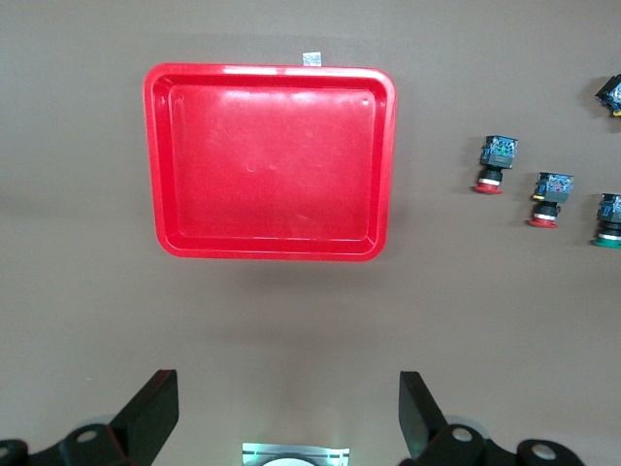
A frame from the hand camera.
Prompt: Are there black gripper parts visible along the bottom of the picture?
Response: Yes, black gripper parts show at the bottom left and bottom right.

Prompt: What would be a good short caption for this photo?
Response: Empty tray and small objects on a grey surface

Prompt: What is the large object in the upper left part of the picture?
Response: A red plastic tray

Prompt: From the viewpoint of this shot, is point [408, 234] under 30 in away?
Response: yes

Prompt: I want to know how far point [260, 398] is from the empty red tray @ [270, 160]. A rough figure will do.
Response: approximately 16 in

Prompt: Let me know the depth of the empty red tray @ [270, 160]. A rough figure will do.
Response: approximately 21 in

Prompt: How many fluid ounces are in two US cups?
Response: There are 16 US fluid ounces in two US cups.

